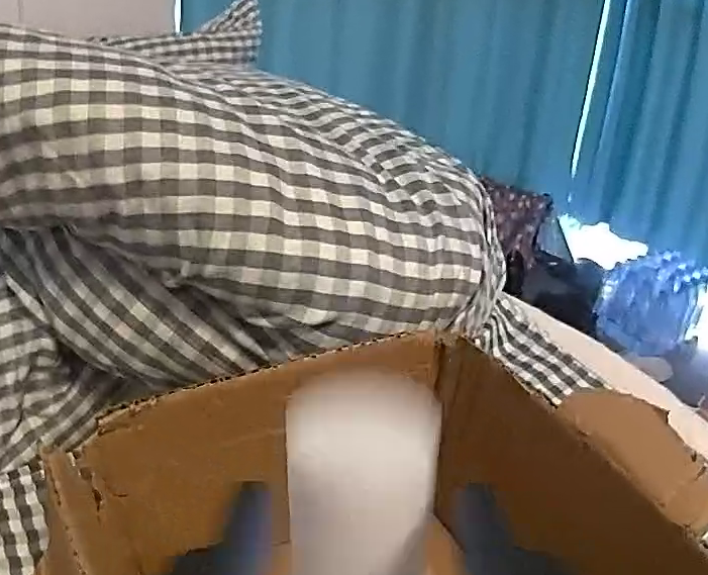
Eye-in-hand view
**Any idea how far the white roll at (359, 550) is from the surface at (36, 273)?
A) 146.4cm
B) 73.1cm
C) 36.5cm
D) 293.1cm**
C) 36.5cm

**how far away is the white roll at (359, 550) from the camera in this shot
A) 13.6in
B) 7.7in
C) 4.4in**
C) 4.4in

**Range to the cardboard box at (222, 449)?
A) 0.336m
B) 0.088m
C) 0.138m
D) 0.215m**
A) 0.336m

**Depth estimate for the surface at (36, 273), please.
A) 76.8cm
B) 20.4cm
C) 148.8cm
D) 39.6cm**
D) 39.6cm

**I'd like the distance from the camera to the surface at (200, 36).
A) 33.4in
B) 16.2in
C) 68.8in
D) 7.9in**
A) 33.4in

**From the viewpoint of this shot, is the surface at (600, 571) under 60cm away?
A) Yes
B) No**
A) Yes

